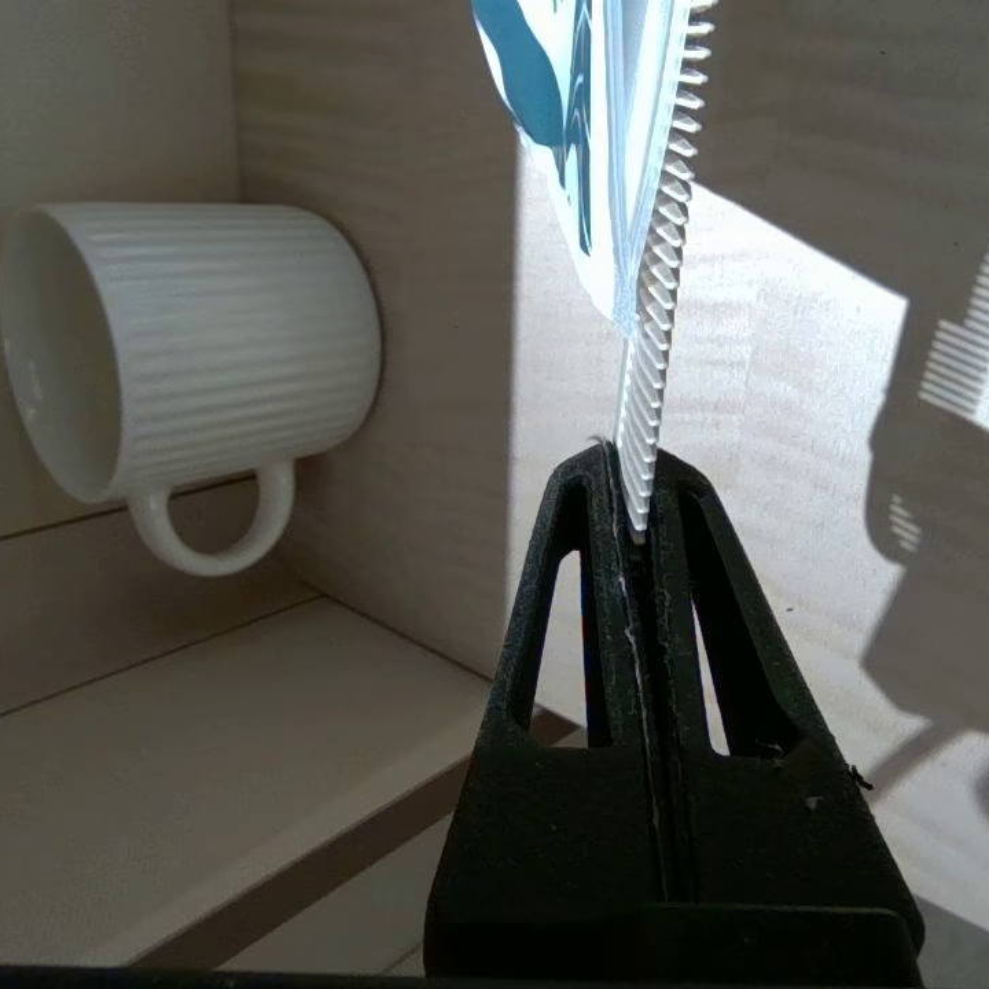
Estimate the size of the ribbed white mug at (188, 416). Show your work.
Real span ≈ 12.0 cm
Opposite edges: (188, 205), (188, 572)
Span in pixels = 572 − 205 = 367 px
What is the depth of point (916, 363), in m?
0.201
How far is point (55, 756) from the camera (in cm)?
27.3
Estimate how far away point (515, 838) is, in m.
0.075
